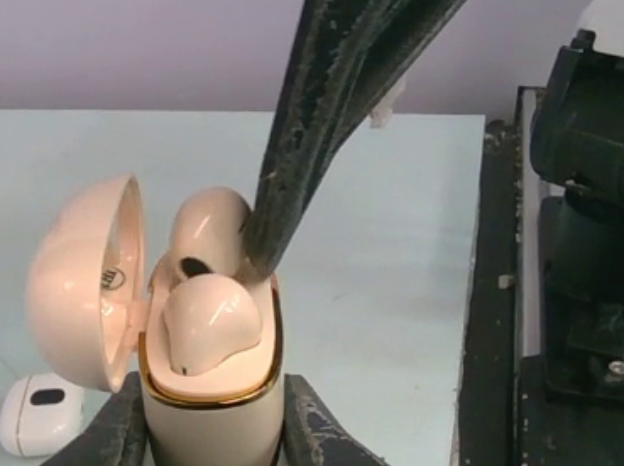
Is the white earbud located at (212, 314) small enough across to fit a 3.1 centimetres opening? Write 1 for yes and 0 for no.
1
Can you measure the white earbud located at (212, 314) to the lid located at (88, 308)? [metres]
~0.018 metres
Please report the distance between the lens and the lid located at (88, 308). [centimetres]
~10.0 centimetres
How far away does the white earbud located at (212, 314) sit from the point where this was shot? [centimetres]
~10.8 centimetres
